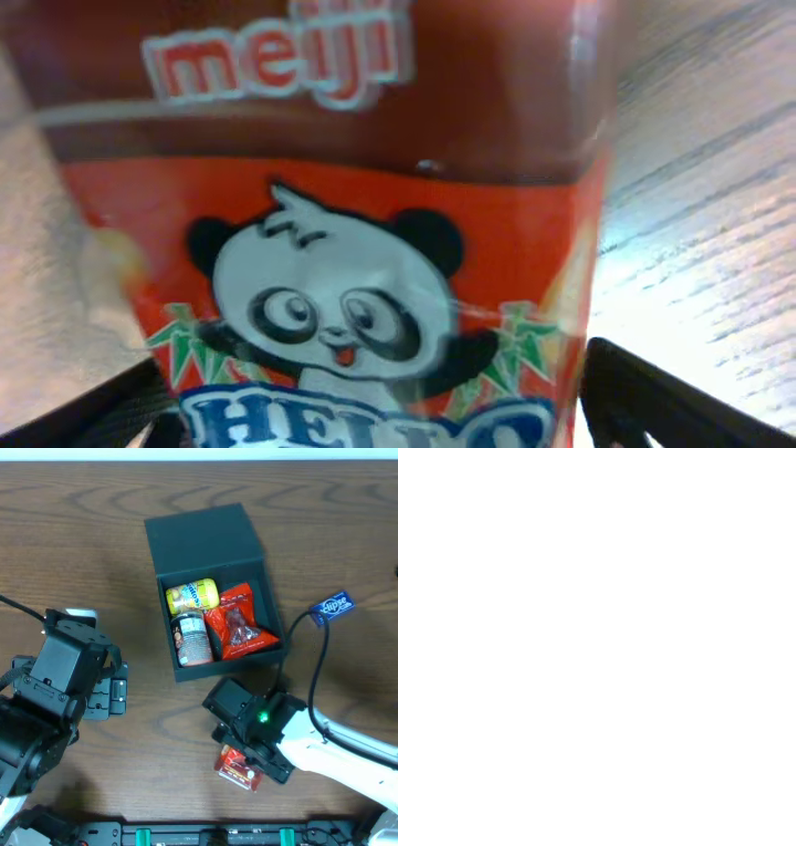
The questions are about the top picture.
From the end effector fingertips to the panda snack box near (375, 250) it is 6 cm.
